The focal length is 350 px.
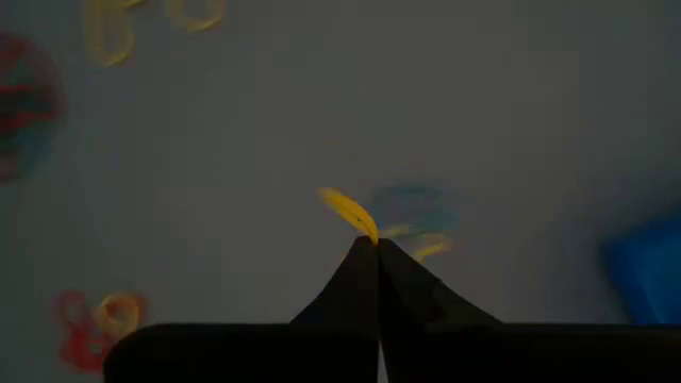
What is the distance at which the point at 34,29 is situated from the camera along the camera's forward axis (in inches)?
11.20

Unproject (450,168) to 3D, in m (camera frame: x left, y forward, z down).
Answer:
(-0.086, 0.277, -0.020)

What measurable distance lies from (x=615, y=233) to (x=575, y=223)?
33 mm

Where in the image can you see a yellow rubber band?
(349,211)

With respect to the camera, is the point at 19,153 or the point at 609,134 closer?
the point at 609,134

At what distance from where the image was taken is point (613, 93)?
10.41 inches

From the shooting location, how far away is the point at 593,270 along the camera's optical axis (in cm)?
27.8

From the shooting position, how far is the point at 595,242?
27.5 cm

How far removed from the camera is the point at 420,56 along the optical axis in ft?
0.886

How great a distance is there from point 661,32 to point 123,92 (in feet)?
1.388

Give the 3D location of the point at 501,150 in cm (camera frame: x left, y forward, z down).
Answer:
(-12.6, 27.3, -3.4)

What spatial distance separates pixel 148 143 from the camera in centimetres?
28.9

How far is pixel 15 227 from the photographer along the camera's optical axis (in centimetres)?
30.3

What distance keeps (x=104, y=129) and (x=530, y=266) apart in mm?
371

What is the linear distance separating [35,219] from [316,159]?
10.01 inches

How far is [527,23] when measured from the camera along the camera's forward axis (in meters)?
0.263
